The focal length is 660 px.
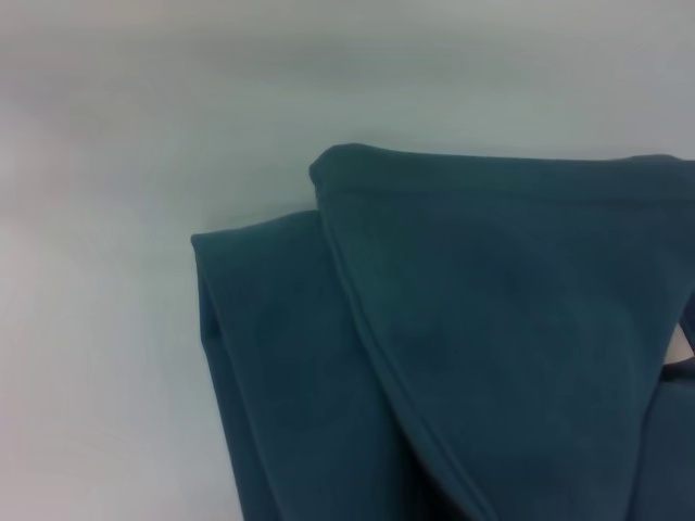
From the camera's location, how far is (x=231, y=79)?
0.296 m

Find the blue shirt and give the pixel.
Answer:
(500,327)

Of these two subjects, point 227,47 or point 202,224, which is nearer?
point 202,224

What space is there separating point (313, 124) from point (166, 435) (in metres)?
0.149

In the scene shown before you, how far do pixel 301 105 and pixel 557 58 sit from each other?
0.157 metres

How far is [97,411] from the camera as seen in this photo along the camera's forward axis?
0.718 feet

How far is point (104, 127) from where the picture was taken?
0.267m

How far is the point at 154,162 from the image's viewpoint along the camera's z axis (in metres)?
0.266

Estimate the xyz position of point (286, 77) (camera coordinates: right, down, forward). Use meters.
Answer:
(-0.031, -0.086, 0.305)

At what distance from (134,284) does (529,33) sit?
257 mm

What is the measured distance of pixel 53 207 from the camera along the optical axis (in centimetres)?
24.5

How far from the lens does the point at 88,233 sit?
0.244m

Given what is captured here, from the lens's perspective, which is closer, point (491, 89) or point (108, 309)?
point (108, 309)

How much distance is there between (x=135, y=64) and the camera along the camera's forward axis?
285 mm

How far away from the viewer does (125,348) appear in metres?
0.230

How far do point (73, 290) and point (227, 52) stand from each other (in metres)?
0.131

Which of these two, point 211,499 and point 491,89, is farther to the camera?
point 491,89

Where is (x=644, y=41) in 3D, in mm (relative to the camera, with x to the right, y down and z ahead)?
(173, -133, 396)
